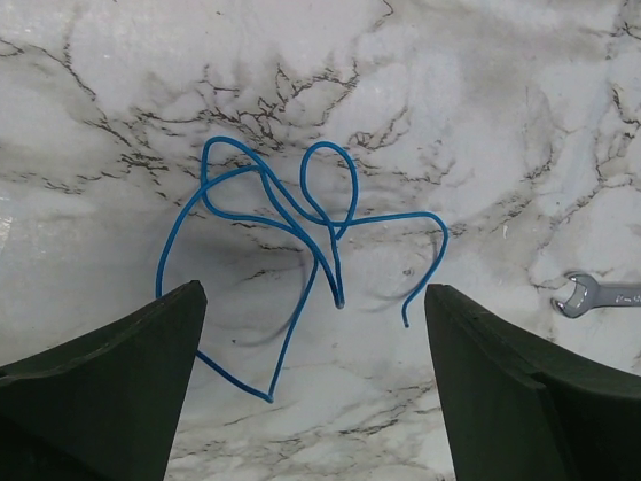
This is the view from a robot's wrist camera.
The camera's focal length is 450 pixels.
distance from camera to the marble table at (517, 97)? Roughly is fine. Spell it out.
one hundred eighty-eight millimetres
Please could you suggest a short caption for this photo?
Looped blue wire on a marble-patterned surface
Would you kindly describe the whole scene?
The view looks down on a white surface with grey and brown marble-like veining, where a thin blue wire is bent into loops near the middle. Two black gripper fingers reach in from the lower left and lower right corners. At the right edge, the open end of a silver wrench comes into view.
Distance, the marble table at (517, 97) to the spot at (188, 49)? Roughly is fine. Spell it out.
one hundred thirty-four millimetres
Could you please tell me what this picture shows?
A tangled blue wire lies on a white marble-patterned surface between two dark gripper fingers, with part of a metal wrench visible at the right edge.
